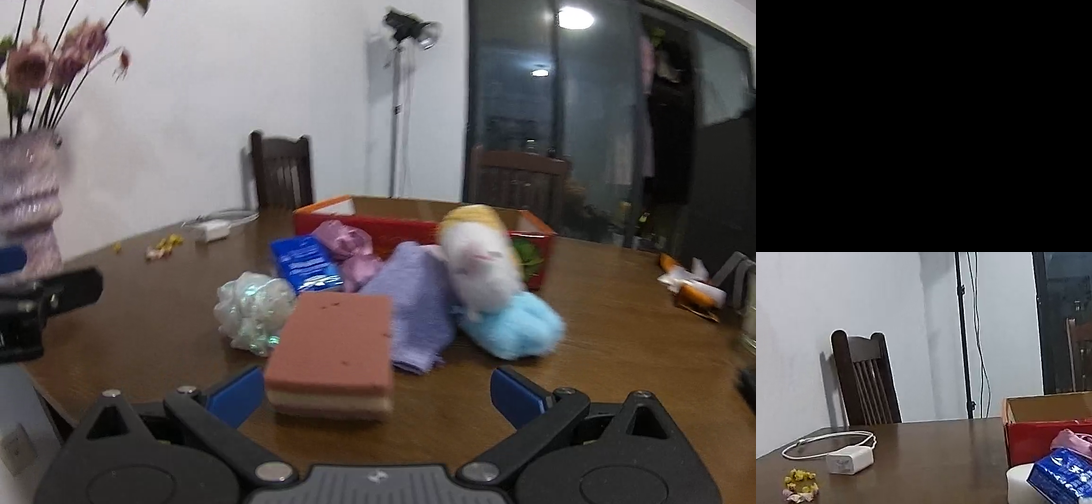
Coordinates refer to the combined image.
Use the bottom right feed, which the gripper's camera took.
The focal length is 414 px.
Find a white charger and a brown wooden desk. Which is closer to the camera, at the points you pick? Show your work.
White charger: pixel (850, 460), depth ≈ 55.5 cm
Brown wooden desk: pixel (941, 485), depth ≈ 49.0 cm
Depths: 49.0 < 55.5
Answer: brown wooden desk
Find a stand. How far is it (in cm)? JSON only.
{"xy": [960, 291], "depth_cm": 196.4}
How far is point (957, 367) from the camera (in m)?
2.20
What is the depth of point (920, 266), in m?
2.12
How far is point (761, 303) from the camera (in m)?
0.74
